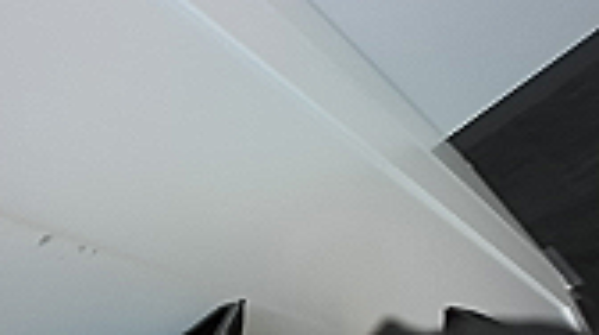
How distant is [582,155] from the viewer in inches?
33.42

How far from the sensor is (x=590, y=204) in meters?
0.783

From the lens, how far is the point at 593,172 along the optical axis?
0.811 m

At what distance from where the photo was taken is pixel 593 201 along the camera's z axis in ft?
2.562

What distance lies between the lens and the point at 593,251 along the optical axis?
2.407 feet

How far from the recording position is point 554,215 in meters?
0.828

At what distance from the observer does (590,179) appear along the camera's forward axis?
2.653 feet

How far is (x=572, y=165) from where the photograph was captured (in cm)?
85.4

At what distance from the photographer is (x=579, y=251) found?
759 mm
